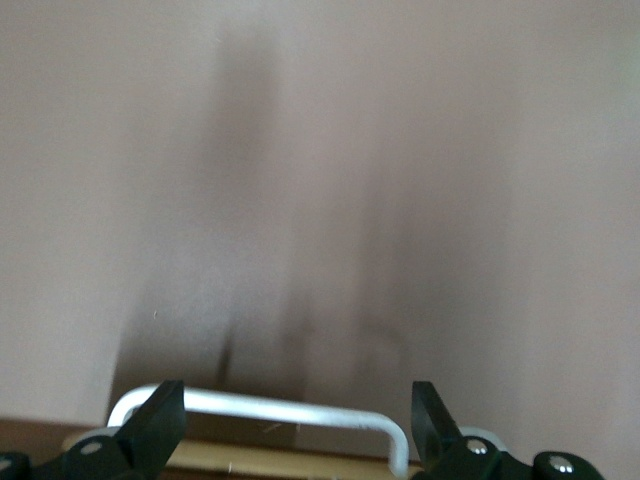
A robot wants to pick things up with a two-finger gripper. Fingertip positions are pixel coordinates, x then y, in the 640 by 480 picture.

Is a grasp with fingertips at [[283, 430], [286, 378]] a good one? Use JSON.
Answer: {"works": true}

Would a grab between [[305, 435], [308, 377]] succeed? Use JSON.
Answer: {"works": true}

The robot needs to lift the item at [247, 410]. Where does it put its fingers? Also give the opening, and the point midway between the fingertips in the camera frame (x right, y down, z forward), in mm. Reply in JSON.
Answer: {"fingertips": [[289, 425], [294, 383]], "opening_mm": 34, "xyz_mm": [-26, 135, 325]}

